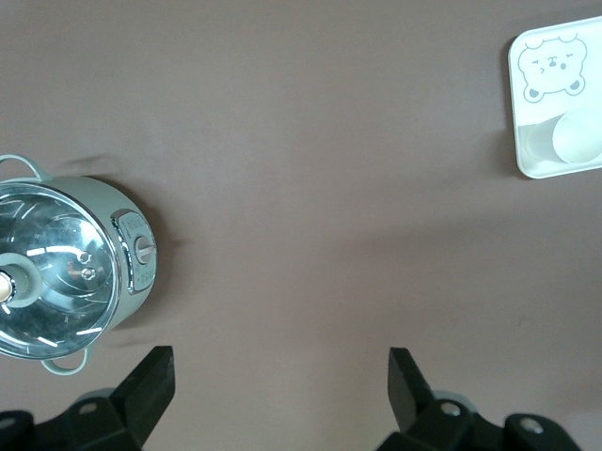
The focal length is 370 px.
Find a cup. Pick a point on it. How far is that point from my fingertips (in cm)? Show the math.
Where the fingertips would meet: pixel (281, 367), depth ≈ 16.4 cm
Cup: pixel (569, 138), depth ≈ 49.6 cm
Ahead = object depth − fingertip depth = 49.6 − 16.4 = 33.2 cm
Right of the fingertips ≈ 37.5 cm
Down from the fingertips ≈ -18.7 cm
Distance = √(ahead² + right² + down²) = √(33.2² + 37.5² + (-18.7)²) = 53.5 cm
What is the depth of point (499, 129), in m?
0.569
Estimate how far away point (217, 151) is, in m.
0.578
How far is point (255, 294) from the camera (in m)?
0.615
